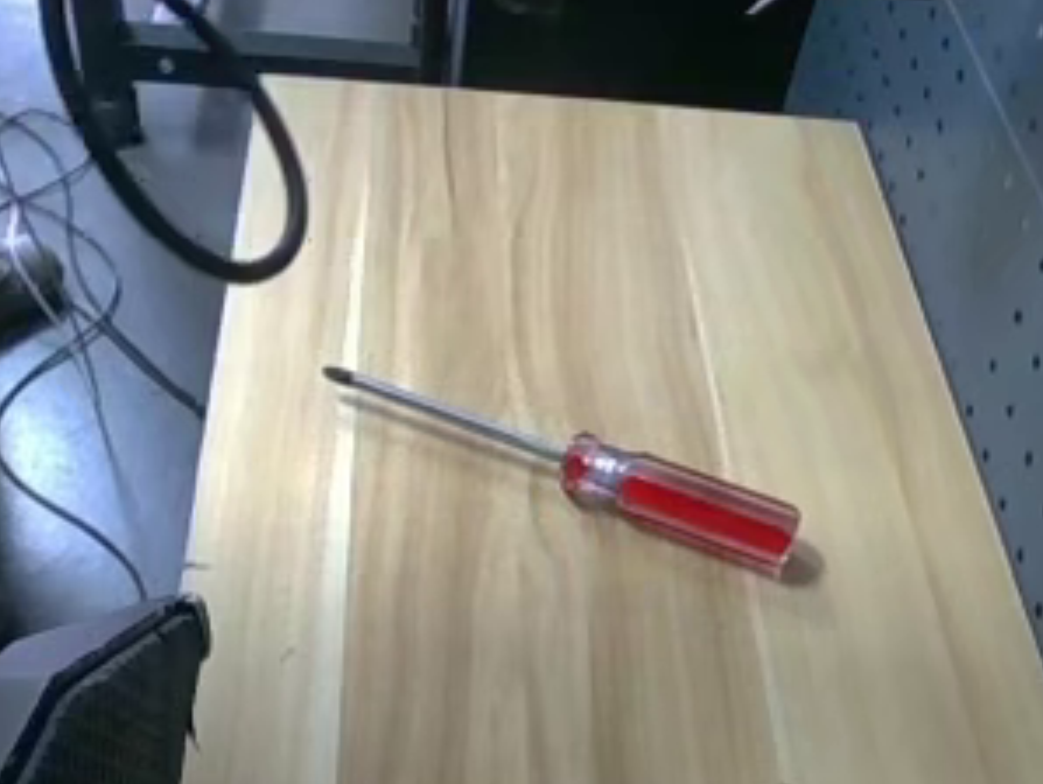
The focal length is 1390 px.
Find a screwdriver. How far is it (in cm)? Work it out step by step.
Location: (715, 516)
Endpoints: (322, 373), (792, 544)
Size in pixels = sqrt((792 - 322)^2 + (544 - 373)^2) = 500 px
Real size: about 18.3 cm
Depth = focal length * real size / size in pixels = 1390 * 18.3 / 500 = 50.9 cm
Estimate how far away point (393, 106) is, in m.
0.660
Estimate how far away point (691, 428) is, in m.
0.523
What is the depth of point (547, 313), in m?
0.561
